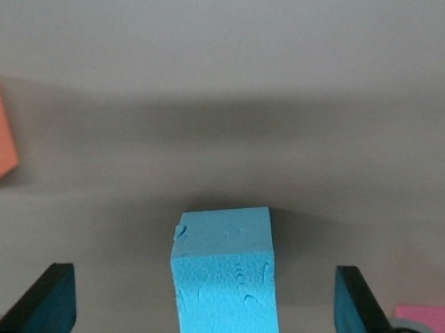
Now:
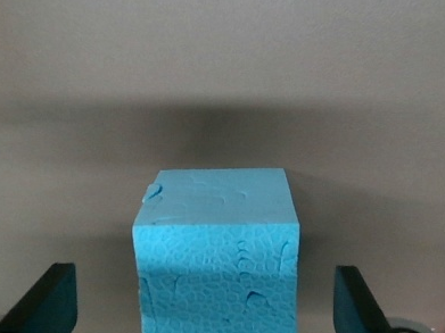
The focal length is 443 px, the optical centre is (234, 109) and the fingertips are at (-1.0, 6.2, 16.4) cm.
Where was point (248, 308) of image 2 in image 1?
[245, 305]
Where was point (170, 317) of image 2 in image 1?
[196, 313]
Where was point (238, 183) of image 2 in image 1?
[236, 221]
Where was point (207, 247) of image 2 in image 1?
[217, 269]
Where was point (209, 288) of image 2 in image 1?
[220, 293]
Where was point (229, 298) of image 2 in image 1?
[232, 299]
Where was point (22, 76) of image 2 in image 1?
[84, 154]
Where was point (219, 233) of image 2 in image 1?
[224, 260]
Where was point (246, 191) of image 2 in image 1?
[241, 227]
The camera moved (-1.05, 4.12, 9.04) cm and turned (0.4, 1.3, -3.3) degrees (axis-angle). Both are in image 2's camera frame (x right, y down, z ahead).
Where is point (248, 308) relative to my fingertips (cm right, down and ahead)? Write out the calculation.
In image 1: (245, 305)
Lens distortion: small
Without the rotation = (245, 305) rotated by (-0.4, -1.3, 3.3) degrees = (224, 309)
Disparity in x = 224 - 248 = -24 px
Pixels from centre = 224 - 234 = -10 px
Depth = (focal length * move right - pixels from centre * move ahead) / disparity = (443 * (-1.05) - (-10) * 9.04) / (-24) = (-465.15 - (-90.4)) / (-24) = -374.75 / (-24) = 15.6 cm
Right of the camera = (x - centre x) * depth / focal length = (248 - 234) * 15.6 / 443 = 0.5 cm
Down from the camera = (y - centre y) * depth / focal length = (308 - 109) * 15.6 / 443 = 7.0 cm
Offset = (right, down, depth) - fingertips = (0.5, 7.0, 15.6) - (-1.0, 6.2, 16.4) = (1.5, 0.8, -0.8) cm
Between the fingers? yes
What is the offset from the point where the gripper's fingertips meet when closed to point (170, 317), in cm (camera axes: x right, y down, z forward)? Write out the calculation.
In image 1: (196, 313)
Lens distortion: small
Without the rotation = (196, 313) rotated by (-0.4, -1.3, 3.3) degrees = (174, 314)
Disparity in x = 174 - 170 = 4 px, too small to triangulate
Estimated depth ~ 15.4 cm
Right of the camera = (x - centre x) * depth / focal length = (170 - 234) * 15.4 / 443 = -2.2 cm
Down from the camera = (y - centre y) * depth / focal length = (317 - 109) * 15.4 / 443 = 7.2 cm
Offset = (right, down, depth) - fingertips = (-2.2, 7.2, 15.4) - (-1.0, 6.2, 16.4) = (-1.2, 1.0, -1.0) cm
Between the fingers? yes
